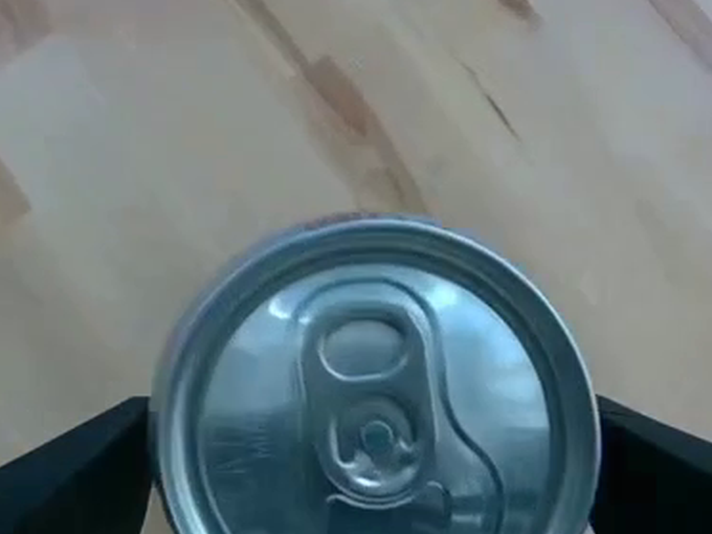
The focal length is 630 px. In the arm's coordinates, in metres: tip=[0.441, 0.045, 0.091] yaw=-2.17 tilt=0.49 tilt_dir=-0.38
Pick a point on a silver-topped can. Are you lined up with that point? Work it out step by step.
Silver-topped can: pixel (378, 435)
Going straight down, the gripper lands at: (373, 433)
Gap right in the picture ≈ 0.001 m
Gap up in the picture ≈ 0.001 m
Picture right, in the arm's axes = (cos(yaw), sin(yaw)) = (cos(-2.17), sin(-2.17)) = (-0.564, -0.826)
Picture up, in the arm's axes = (-sin(yaw), cos(yaw)) = (0.826, -0.564)
Move = gap right · picture right + gap up · picture up = 0.001 · (-0.564, -0.826) + 0.001 · (0.826, -0.564) = (0.000, -0.001) m
Target = tip + move = (0.441, 0.045) + (0.000, -0.001) = (0.441, 0.044) m
Length of the move = √(0.000² + (-0.001)²) = 0.001 m
Lined up (within 0.02 m)? 0.001 < 0.02, so yes
